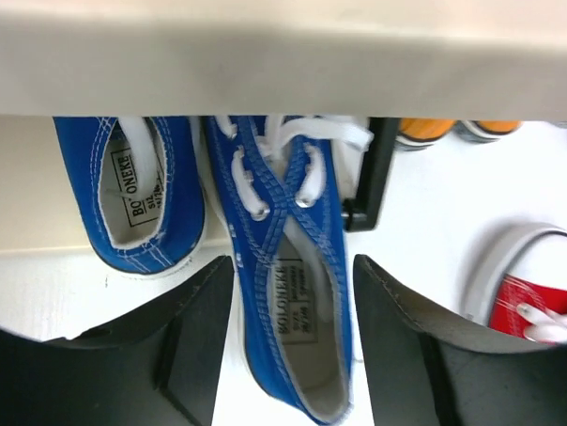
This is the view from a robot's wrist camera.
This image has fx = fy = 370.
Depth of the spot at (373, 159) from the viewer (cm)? 24.4 cm.
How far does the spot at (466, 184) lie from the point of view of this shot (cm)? 31.3 cm.
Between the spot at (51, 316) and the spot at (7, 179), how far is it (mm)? 91 mm.
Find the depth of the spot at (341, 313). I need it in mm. 177 mm.
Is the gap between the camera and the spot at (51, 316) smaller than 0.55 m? Yes.
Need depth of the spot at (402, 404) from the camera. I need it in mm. 80 mm.
